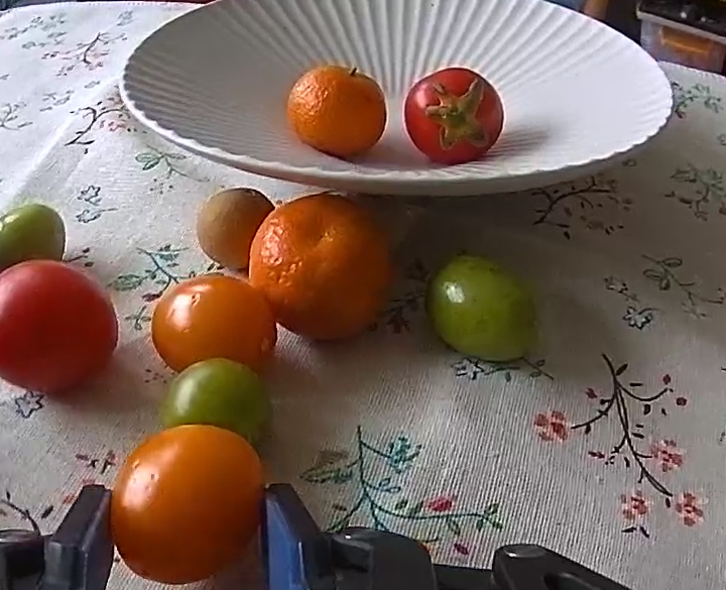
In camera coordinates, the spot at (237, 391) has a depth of 173 mm.
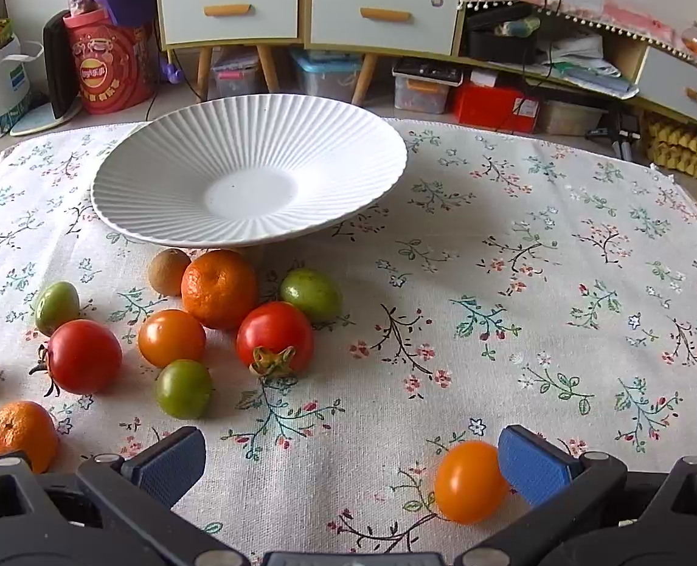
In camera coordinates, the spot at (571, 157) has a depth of 399 mm.
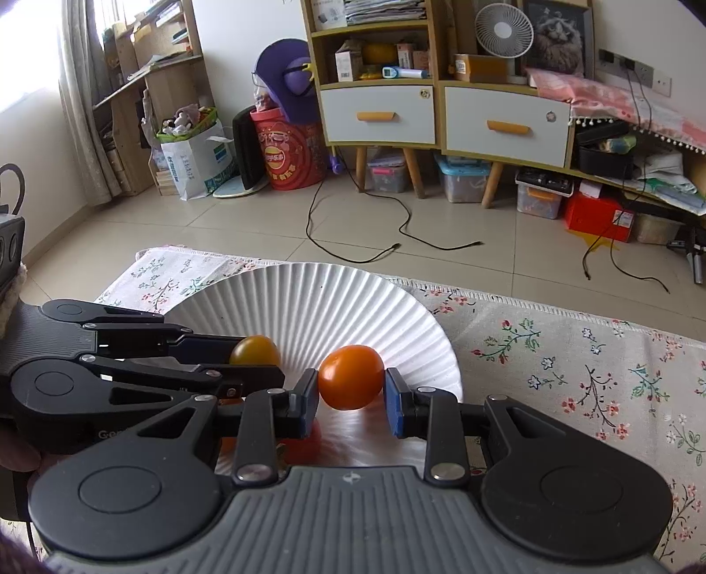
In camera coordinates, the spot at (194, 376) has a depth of 131 mm.
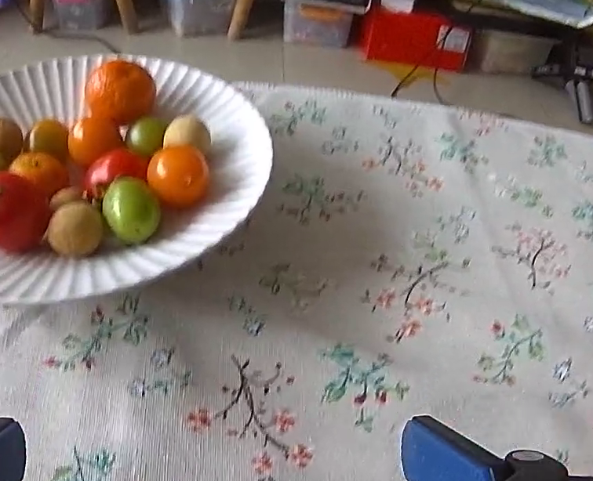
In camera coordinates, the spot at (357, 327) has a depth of 273 mm.
